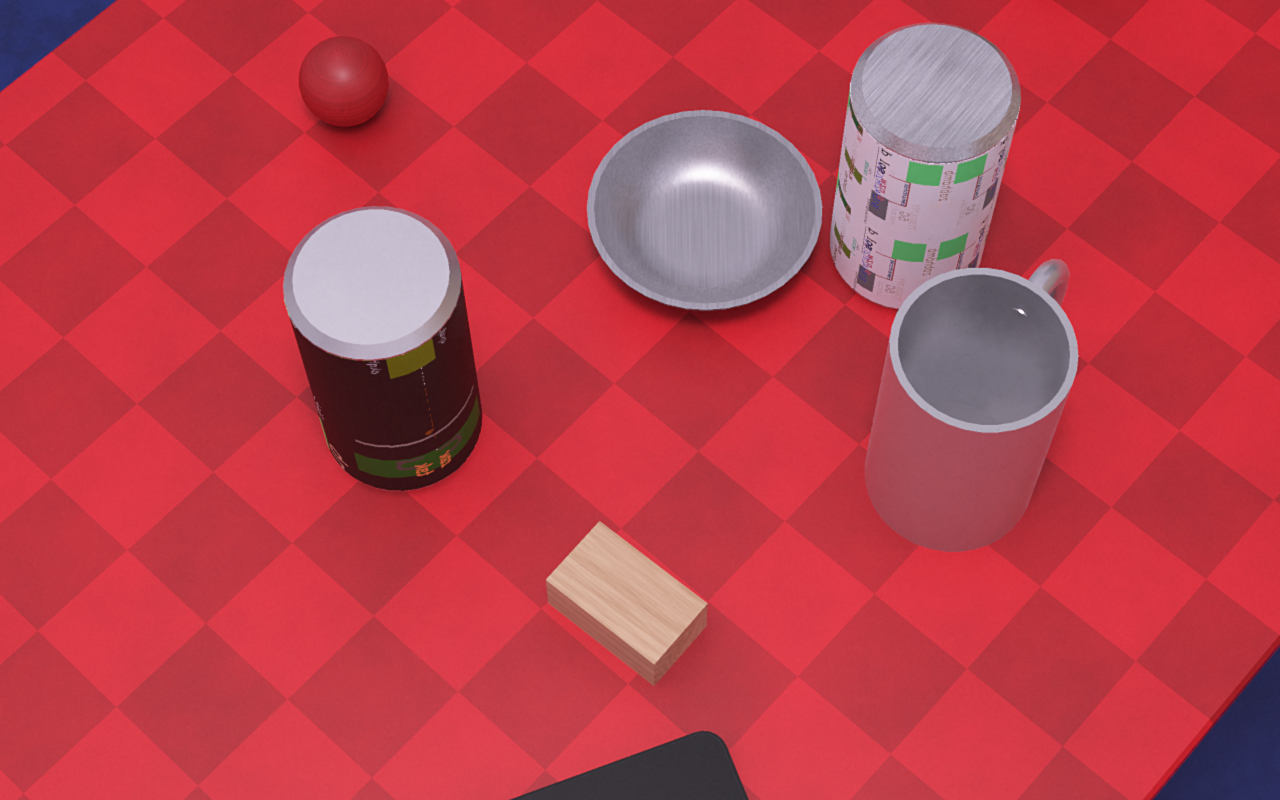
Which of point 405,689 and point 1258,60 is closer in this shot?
point 405,689

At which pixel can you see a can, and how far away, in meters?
(386, 346), 0.794 meters

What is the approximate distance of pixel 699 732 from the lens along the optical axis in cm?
84.5

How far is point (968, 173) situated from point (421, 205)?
0.254m

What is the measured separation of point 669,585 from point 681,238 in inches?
6.80

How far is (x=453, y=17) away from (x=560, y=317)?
0.168m

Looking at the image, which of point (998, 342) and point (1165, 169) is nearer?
point (998, 342)

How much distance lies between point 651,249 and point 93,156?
25.5 cm

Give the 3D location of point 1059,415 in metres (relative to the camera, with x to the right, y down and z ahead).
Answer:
(0.157, 0.006, 0.815)

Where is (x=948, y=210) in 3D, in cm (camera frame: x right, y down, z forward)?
(12.2, -7.5, 86.5)

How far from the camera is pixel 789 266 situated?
92.7 cm

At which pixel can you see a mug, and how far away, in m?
(975, 376), 0.890 m

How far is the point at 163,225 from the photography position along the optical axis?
96.1 cm

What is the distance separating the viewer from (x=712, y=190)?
0.963 meters

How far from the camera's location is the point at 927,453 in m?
0.819

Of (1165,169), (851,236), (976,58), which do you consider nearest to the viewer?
(976,58)

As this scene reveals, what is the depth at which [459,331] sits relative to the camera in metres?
0.822

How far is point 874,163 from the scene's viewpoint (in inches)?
33.52

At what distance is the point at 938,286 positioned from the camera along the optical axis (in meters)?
0.821
